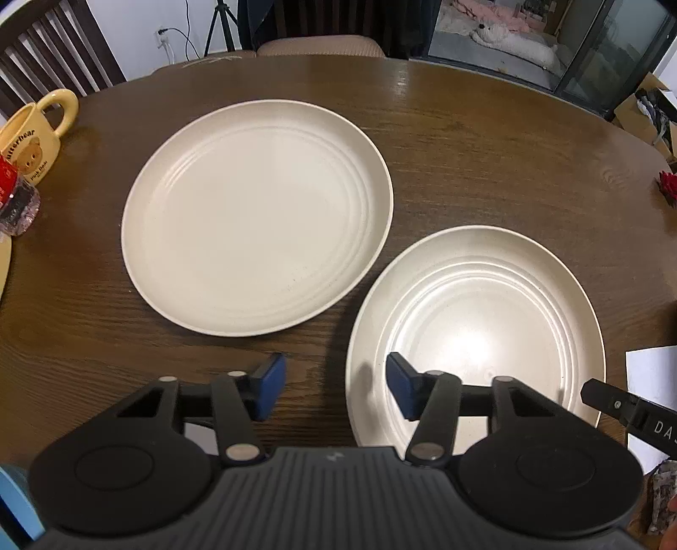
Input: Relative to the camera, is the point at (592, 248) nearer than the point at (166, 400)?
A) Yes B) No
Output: B
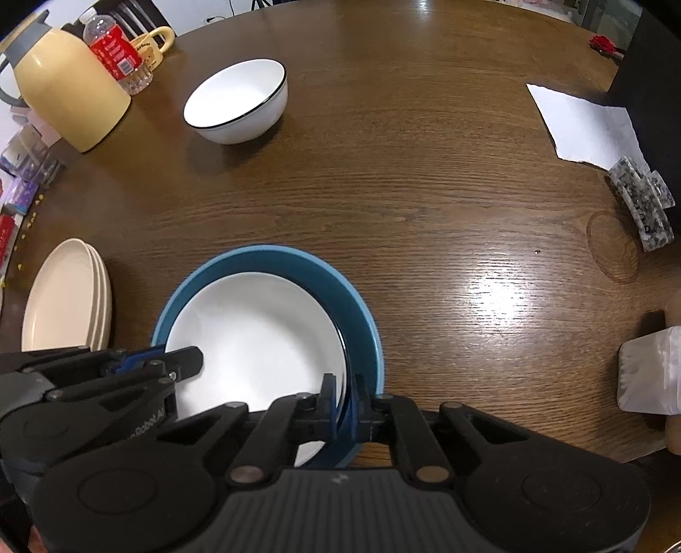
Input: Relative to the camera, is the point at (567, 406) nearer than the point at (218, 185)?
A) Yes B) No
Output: A
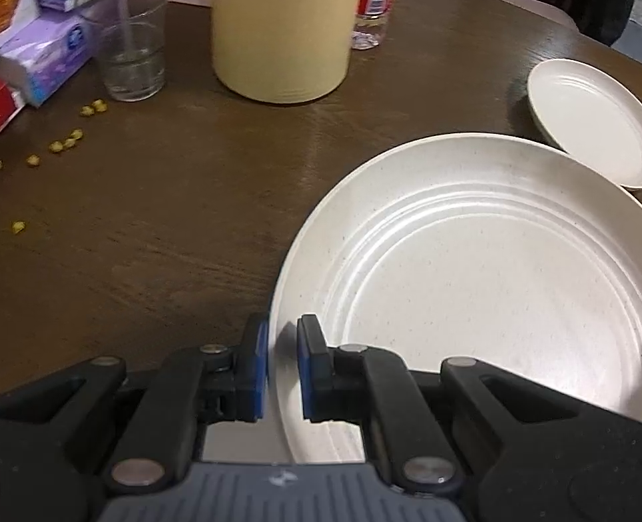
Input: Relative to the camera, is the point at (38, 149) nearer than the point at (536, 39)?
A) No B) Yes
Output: B
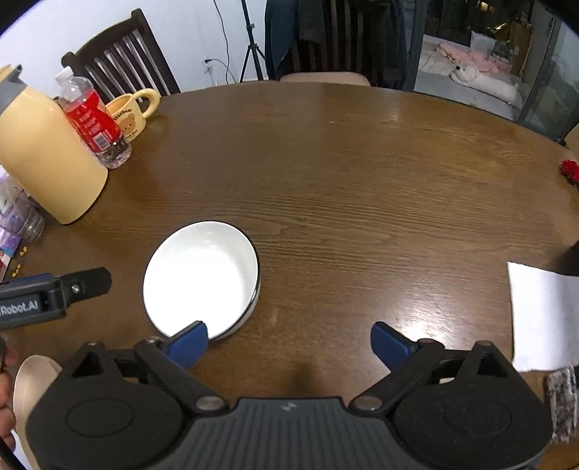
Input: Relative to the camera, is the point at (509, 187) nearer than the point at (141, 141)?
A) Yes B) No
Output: A
